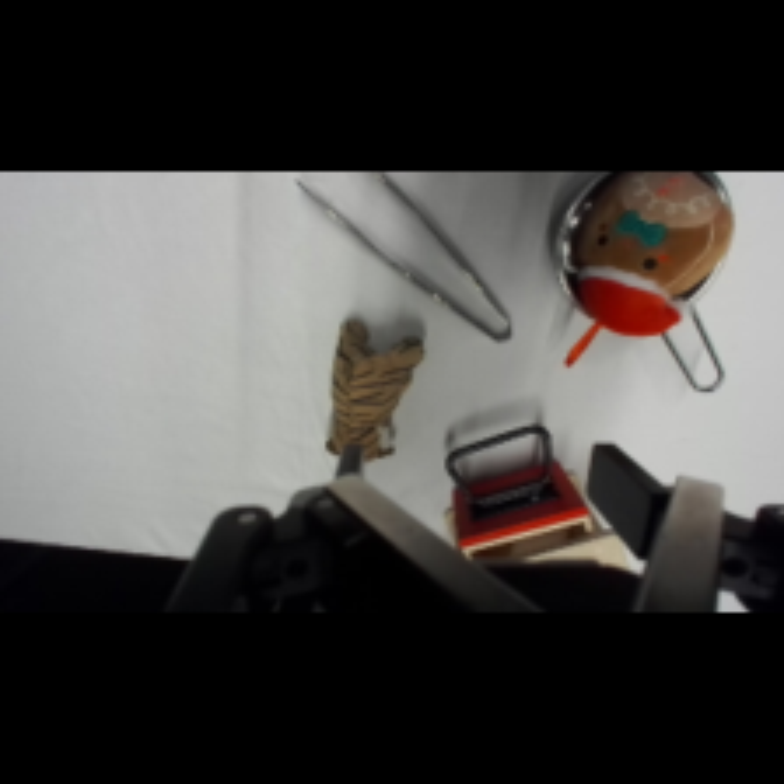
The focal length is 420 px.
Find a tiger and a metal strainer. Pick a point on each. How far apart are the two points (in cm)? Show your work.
Tiger: pixel (372, 393), depth ≈ 37.7 cm
Metal strainer: pixel (701, 358), depth ≈ 42.3 cm
Difference across the image ≈ 32.9 cm
Depth difference = 42.3 − 37.7 = 4.6 cm
Straight-line distance = √(difference across the image² + depth difference²) = √(32.9² + 4.6²) = 33.2 cm
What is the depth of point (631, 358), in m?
0.426
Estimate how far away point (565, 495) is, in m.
0.403
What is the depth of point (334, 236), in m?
0.398
